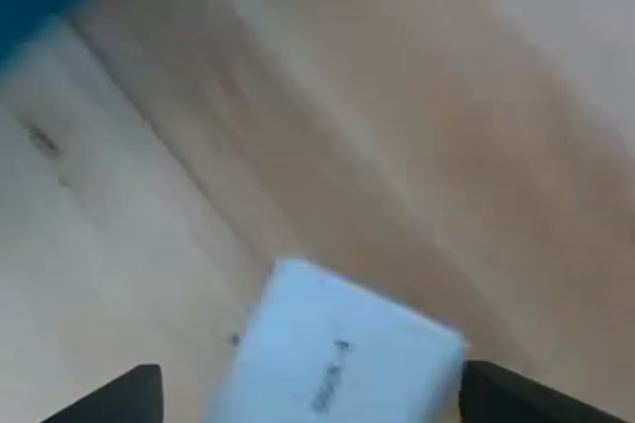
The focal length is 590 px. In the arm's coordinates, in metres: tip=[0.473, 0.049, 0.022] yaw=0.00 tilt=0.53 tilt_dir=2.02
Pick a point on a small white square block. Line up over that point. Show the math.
Small white square block: at (327, 400)
Spot straight below the gripper: (319, 389)
Gap right in the image ≈ 0.003 m
Gap up in the image ≈ -0.002 m
Image right, in the arm's axes = (cos(yaw), sin(yaw)) = (cos(0.00), sin(0.00)) = (1.000, 0.000)
Image up, in the arm's axes = (-sin(yaw), cos(yaw)) = (0.000, 1.000)
Move = gap right × image right + gap up × image up = 0.003 × (1.000, 0.000) + (-0.002) × (0.000, 1.000) = (0.003, -0.002) m
Target = tip + move = (0.473, 0.049) + (0.003, -0.002) = (0.476, 0.047) m
Length of the move = √(0.003² + (-0.002)²) = 0.004 m
Lined up before the move (within 0.02 m)? 0.004 < 0.02, so yes
